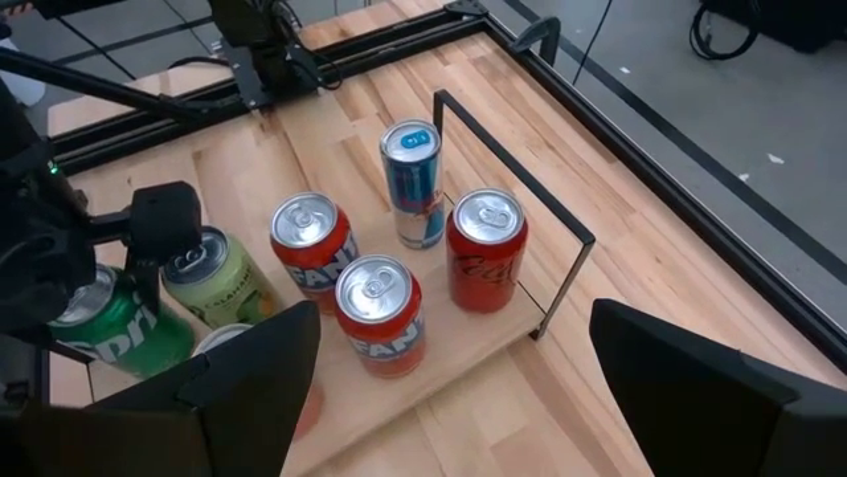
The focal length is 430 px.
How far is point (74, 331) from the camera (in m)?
0.31
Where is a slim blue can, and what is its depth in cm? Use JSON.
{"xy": [410, 143], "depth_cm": 36.9}
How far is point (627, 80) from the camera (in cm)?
198.8
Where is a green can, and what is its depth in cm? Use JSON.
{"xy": [213, 277], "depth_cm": 32.5}
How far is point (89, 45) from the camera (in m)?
2.40
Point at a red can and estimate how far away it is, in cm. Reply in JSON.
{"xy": [486, 223], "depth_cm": 33.3}
